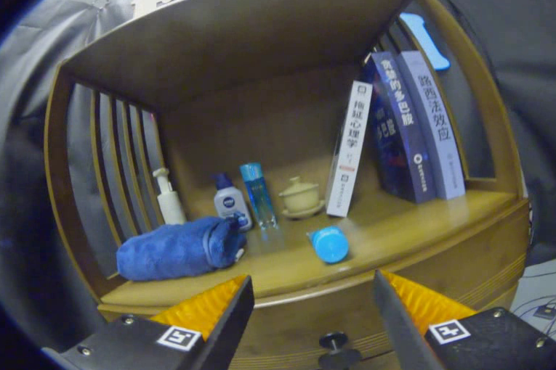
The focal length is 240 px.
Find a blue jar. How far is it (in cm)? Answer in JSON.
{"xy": [329, 244], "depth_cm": 21.0}
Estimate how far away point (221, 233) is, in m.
0.27
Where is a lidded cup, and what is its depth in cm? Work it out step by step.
Position in the image: (300, 196)
Edges: (281, 200), (319, 194)
Size in pixels = √((319 - 281)² + (200 - 194)²) = 38 px
True size ≈ 7.1 cm
Distance = focal length · true size / size in pixels = 240 · 7.1 / 38 = 44.8 cm
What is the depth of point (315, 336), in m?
0.17
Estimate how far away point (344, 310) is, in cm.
17.6
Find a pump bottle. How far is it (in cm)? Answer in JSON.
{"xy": [168, 197], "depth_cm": 40.8}
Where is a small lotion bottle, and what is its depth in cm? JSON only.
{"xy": [231, 202], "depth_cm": 44.7}
